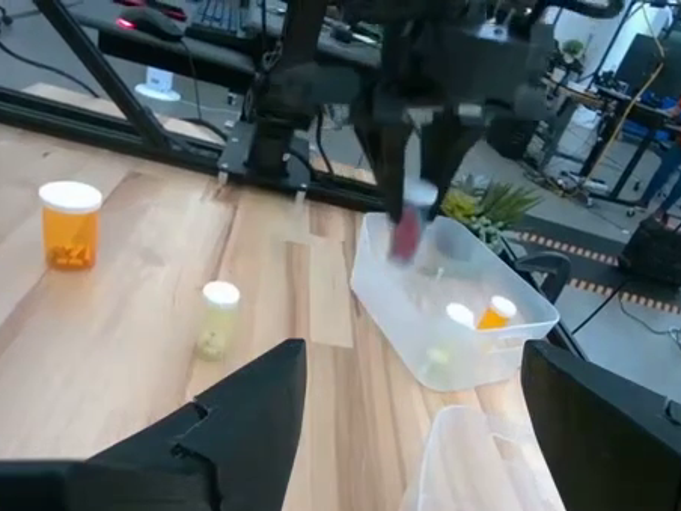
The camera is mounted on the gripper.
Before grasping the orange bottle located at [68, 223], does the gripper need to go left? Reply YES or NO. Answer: YES
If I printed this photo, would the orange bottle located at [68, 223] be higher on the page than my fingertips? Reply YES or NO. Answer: YES
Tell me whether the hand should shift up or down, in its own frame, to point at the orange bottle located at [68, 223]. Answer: Down
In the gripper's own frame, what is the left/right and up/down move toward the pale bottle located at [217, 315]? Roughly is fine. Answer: 13 cm to the left, 10 cm down
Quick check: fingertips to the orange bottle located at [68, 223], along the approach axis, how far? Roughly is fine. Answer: About 29 cm
